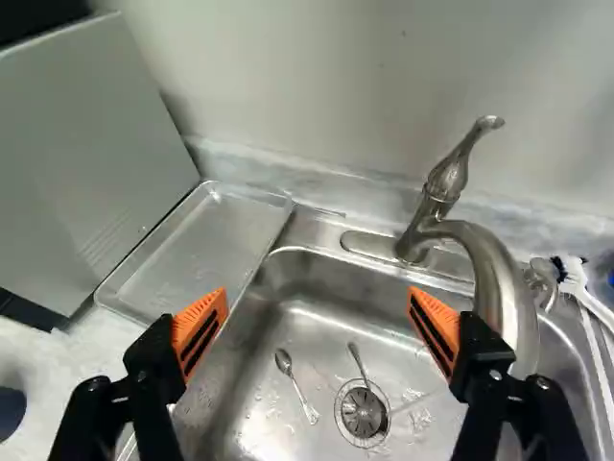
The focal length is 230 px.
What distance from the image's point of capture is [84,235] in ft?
1.080

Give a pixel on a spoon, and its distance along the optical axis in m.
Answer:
(294, 381), 0.489 m

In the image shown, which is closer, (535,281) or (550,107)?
(550,107)

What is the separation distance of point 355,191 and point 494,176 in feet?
0.771

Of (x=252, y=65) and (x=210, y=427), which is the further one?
(x=210, y=427)

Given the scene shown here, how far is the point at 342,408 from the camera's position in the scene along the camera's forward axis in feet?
1.534

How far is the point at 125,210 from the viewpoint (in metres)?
0.379

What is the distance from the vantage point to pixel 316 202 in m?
0.512

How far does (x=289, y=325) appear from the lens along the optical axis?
1.787ft

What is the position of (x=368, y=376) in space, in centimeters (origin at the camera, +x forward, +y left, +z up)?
(49.5, -11.6, -29.9)

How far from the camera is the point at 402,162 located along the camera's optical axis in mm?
412

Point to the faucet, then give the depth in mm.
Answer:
(494, 265), 187 mm

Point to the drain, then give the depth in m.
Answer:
(363, 412), 0.464 m

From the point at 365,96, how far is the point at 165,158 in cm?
37.4

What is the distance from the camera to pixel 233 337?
390 mm

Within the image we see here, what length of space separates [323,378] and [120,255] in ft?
1.516

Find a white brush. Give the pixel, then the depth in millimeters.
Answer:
[576,278], 355 millimeters

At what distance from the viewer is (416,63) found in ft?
0.978

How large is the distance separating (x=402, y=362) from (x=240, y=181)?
553 mm

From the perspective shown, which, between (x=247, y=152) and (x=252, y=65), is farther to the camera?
(x=247, y=152)

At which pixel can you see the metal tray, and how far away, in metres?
(207, 251), 0.451 metres

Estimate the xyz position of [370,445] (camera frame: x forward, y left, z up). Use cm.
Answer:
(43.2, -10.6, -39.5)
